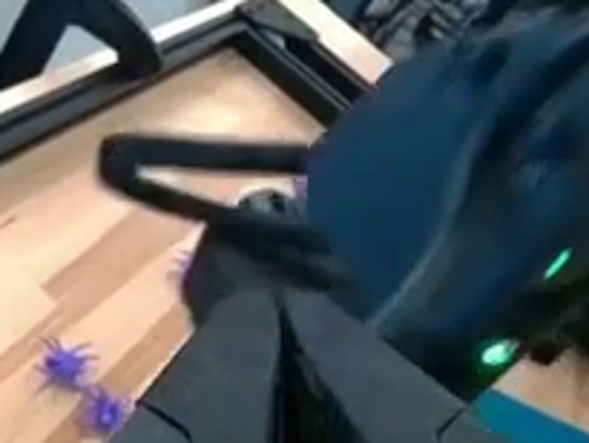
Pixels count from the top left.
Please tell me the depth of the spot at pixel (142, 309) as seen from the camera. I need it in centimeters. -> 49.4
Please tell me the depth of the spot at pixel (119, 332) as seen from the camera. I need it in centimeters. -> 47.3
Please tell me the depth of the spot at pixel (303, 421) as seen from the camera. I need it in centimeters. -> 9.0
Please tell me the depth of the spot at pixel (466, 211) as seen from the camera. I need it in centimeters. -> 21.3
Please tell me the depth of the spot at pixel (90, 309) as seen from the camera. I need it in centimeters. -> 47.2
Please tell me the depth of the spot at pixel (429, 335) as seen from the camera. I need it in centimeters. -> 22.0
